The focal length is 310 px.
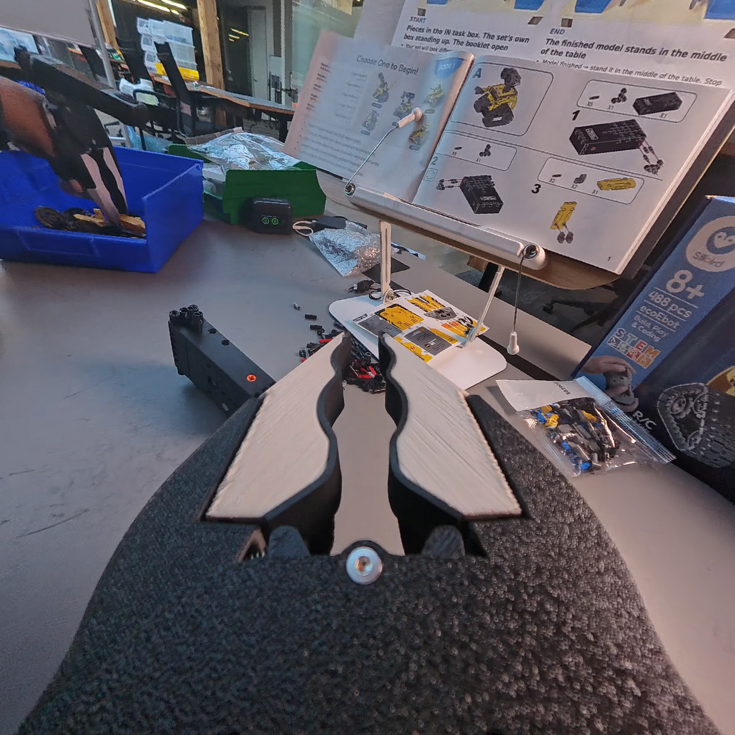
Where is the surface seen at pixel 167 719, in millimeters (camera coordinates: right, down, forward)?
(-24, 43, 37)

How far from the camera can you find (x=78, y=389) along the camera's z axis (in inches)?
10.82

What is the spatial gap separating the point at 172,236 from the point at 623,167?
0.555 metres

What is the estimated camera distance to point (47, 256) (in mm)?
401

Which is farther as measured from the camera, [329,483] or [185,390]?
[185,390]

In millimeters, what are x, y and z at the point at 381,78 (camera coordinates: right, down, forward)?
(14, -293, 312)

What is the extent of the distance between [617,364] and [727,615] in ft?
0.762

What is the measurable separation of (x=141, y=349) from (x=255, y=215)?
1.285 ft

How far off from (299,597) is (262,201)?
2.215ft

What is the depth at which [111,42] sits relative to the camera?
3997mm

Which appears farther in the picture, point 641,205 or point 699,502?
point 699,502

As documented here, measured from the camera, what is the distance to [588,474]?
29.7 cm

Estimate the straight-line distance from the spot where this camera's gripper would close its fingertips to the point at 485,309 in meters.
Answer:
0.254

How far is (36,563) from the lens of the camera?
180 mm

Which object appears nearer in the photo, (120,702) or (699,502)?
(120,702)

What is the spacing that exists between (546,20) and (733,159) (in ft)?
4.904

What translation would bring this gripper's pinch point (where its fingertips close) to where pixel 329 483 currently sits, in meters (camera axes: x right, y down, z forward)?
(-0.009, 0.041, -0.083)

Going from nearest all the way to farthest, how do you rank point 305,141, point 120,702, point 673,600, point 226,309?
1. point 120,702
2. point 673,600
3. point 305,141
4. point 226,309

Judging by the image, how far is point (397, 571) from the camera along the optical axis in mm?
51

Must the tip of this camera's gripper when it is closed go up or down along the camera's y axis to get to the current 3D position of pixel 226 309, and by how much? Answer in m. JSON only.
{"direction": "up", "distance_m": 0.062}

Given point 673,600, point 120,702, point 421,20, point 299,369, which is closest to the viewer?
point 120,702

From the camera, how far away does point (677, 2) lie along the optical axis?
213mm

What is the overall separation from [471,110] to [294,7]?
6883 mm

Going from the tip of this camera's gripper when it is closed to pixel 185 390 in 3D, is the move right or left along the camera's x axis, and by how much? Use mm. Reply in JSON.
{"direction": "left", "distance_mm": 174}

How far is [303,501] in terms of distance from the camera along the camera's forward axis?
0.066 meters

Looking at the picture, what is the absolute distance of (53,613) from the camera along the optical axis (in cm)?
16.5

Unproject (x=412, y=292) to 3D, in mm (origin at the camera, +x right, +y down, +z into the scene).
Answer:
(79, -132, 541)
